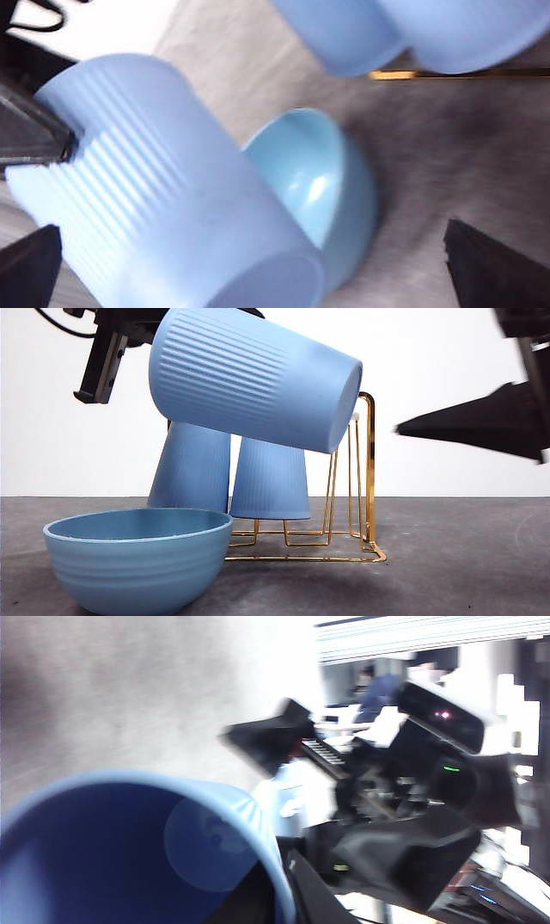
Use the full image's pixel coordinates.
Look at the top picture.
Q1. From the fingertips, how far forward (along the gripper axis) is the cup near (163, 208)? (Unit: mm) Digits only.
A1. 42

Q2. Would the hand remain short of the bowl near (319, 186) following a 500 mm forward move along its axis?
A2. no

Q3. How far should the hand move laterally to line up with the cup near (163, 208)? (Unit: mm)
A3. 30 to the left

